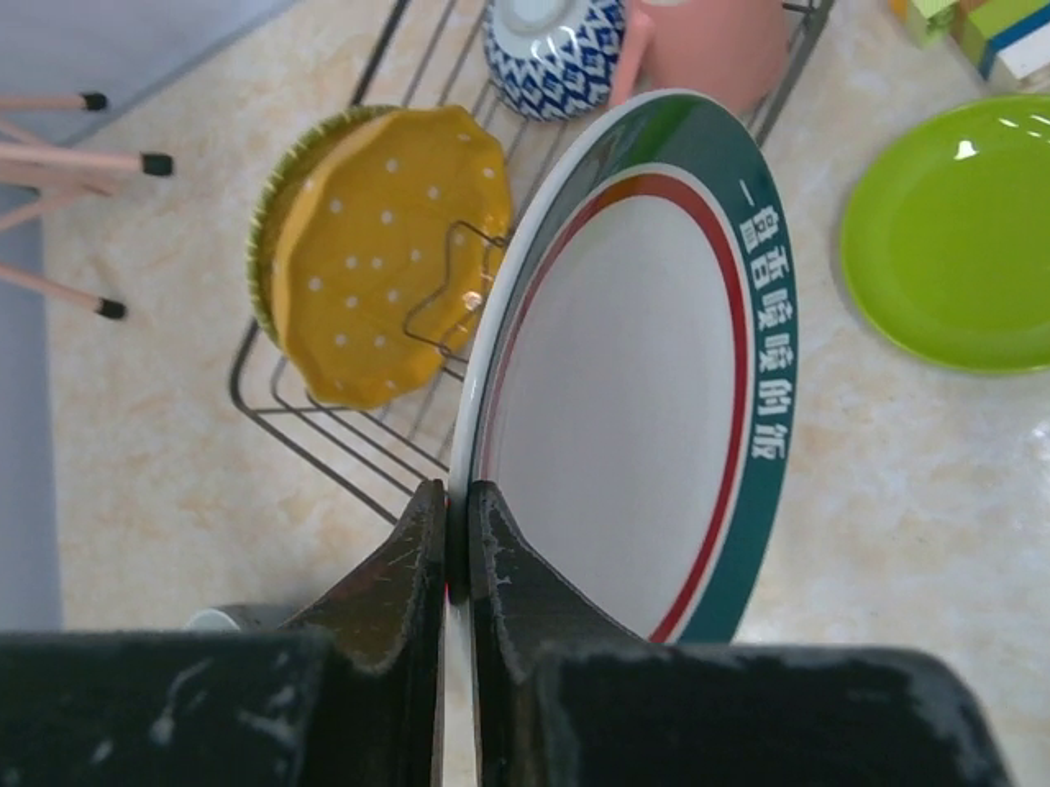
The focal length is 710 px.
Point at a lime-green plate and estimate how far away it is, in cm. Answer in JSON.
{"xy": [1009, 222], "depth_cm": 38.3}
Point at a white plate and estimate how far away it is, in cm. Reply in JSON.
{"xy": [627, 392], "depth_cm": 20.5}
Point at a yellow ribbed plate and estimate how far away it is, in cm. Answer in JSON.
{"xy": [410, 176], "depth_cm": 41.2}
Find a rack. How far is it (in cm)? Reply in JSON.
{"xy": [376, 450], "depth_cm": 56.2}
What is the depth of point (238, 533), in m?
0.620
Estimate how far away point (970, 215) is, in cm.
39.2
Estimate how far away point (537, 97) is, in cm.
47.6
